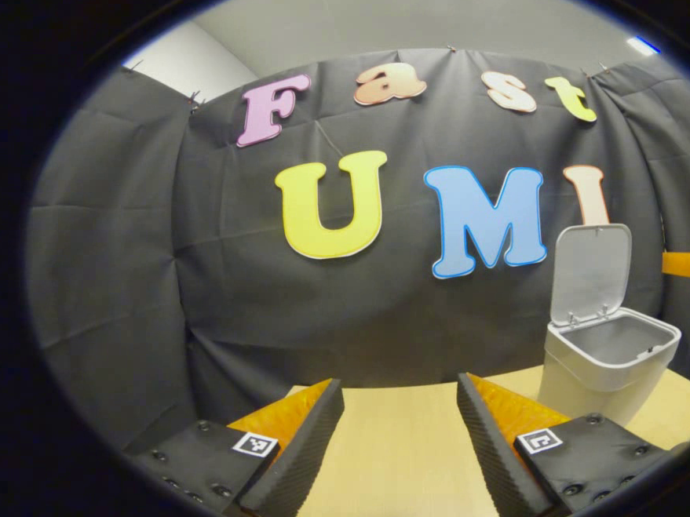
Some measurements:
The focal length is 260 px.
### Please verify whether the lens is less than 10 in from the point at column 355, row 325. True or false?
False.

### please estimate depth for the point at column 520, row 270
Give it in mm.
503 mm.

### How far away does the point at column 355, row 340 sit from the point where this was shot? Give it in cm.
64.1 cm.

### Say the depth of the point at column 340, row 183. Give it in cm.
62.1 cm.

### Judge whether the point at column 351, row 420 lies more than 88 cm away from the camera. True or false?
False.

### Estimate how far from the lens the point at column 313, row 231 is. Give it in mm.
641 mm.

